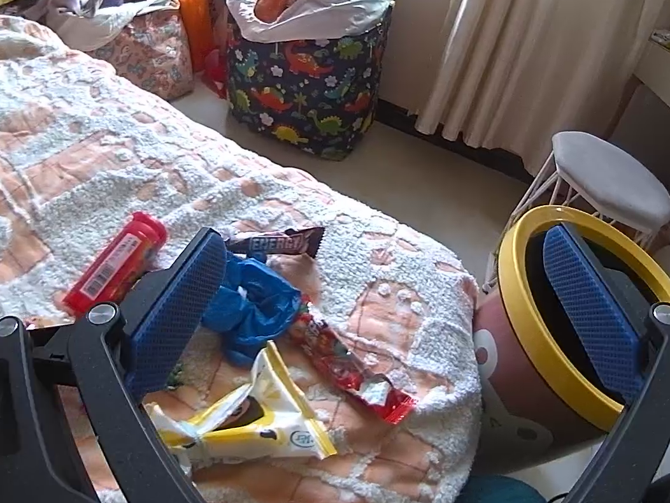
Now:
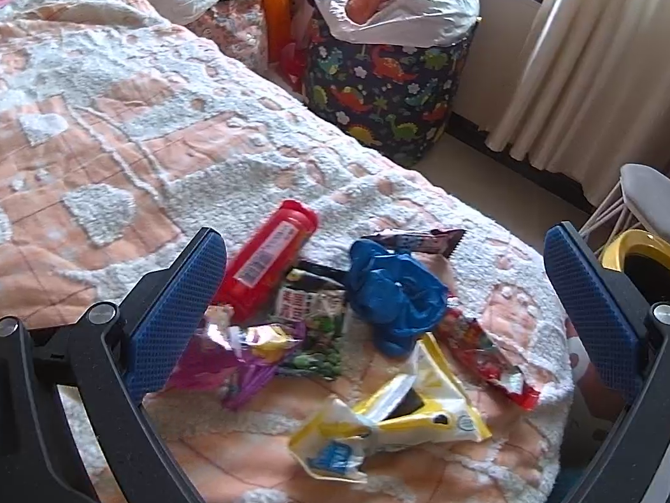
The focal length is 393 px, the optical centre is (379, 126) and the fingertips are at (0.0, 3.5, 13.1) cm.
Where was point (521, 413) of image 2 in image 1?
[394, 424]
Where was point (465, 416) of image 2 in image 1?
[301, 431]
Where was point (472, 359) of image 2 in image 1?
[328, 367]
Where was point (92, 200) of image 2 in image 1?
out of view
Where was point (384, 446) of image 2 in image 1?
[219, 458]
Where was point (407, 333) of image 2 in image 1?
[252, 341]
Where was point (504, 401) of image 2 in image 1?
[366, 413]
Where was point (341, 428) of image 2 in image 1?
[166, 436]
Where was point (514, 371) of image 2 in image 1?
[378, 380]
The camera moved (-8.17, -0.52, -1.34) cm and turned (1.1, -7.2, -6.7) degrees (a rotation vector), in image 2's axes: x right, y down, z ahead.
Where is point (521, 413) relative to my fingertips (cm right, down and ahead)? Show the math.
Same point in image 1: (394, 424)
Lens distortion: too large to triangulate
Depth by eye ≈ 19.6 cm
Right of the camera ≈ 9.4 cm
Down from the camera ≈ 19.0 cm
Offset = (right, down, depth) - fingertips = (9.4, 19.0, 19.6) - (0.0, 3.5, 13.1) = (9.4, 15.5, 6.5) cm
Between the fingers? no
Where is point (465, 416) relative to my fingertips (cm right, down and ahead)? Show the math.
Same point in image 1: (301, 431)
Lens distortion: too large to triangulate
Depth by eye ≈ 15.9 cm
Right of the camera ≈ 4.5 cm
Down from the camera ≈ 15.0 cm
Offset = (right, down, depth) - fingertips = (4.5, 15.0, 15.9) - (0.0, 3.5, 13.1) = (4.5, 11.5, 2.8) cm
Between the fingers? no
